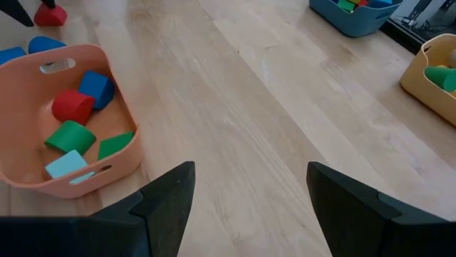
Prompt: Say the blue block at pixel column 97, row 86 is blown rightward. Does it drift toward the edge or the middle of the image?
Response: the middle

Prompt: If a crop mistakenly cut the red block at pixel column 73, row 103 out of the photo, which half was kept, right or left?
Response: right

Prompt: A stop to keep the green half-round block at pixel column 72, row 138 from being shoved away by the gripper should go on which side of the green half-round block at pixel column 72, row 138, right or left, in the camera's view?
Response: left

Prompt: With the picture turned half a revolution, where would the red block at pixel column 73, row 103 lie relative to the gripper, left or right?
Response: right

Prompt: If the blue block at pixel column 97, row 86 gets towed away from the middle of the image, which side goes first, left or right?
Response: left

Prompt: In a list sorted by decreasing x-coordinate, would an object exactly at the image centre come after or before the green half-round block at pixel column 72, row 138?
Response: before

